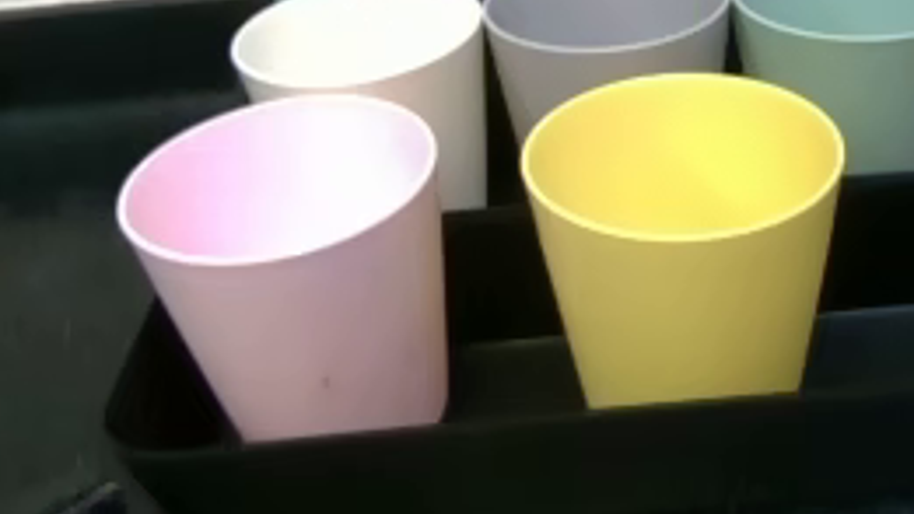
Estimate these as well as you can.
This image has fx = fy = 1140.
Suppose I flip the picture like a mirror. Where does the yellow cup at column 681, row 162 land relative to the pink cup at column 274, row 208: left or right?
left
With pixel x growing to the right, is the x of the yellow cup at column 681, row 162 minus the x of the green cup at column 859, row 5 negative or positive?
negative
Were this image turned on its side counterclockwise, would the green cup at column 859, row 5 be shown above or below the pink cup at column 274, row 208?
above
